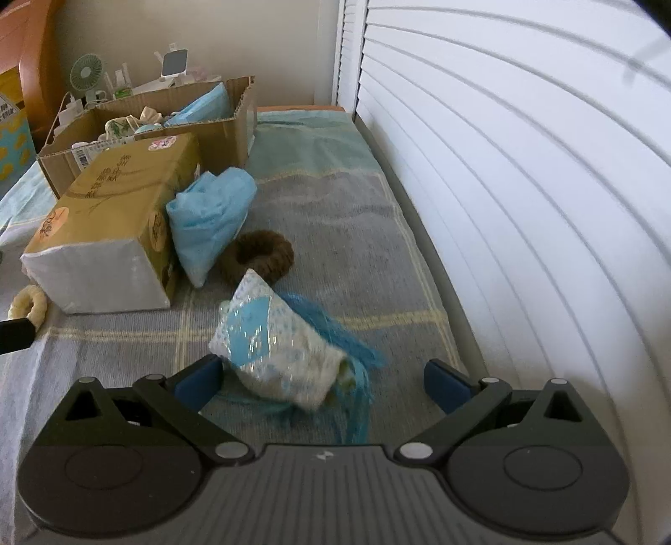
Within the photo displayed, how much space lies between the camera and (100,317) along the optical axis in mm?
164

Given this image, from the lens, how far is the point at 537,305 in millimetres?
123

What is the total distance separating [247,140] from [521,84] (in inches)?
9.50

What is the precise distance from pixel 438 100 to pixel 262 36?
31.61 inches

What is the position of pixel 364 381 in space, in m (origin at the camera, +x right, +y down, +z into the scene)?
(0.019, 0.044, 0.141)

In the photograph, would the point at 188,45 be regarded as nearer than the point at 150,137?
No

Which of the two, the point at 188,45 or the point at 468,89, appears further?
the point at 188,45

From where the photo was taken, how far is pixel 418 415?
138 millimetres

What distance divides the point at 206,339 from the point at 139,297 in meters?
0.048

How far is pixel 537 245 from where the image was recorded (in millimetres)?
120

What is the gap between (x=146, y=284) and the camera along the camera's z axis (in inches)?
5.98

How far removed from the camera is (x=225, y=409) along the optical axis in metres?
0.137

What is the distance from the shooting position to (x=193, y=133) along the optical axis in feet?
0.694

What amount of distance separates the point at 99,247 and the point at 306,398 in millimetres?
127

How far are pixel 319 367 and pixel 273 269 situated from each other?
6.3cm

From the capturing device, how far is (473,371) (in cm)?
16.3

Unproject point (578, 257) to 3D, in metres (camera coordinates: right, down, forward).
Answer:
(0.102, -0.012, 0.095)

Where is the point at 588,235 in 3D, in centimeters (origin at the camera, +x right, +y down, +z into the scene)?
(10.3, -2.1, 8.8)

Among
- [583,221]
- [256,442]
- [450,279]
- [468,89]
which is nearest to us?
[583,221]

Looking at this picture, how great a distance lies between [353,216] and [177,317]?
139mm

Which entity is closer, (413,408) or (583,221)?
(583,221)

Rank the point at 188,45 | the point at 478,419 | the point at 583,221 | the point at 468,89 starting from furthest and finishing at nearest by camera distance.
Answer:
the point at 188,45 > the point at 468,89 > the point at 583,221 > the point at 478,419

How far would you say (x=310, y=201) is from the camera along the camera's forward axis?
231 mm
